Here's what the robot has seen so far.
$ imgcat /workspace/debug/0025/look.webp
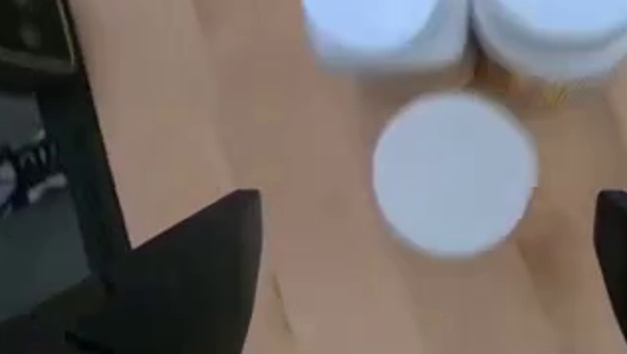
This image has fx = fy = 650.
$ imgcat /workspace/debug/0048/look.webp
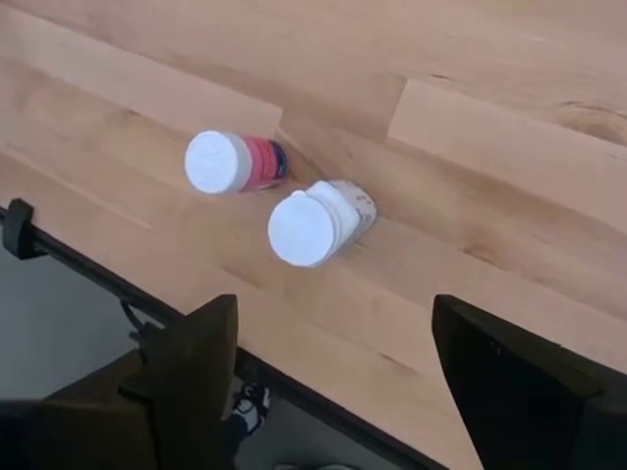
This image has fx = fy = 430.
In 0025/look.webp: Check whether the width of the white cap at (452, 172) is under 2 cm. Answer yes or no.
no
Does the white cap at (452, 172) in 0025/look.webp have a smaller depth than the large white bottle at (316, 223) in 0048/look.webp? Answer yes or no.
yes
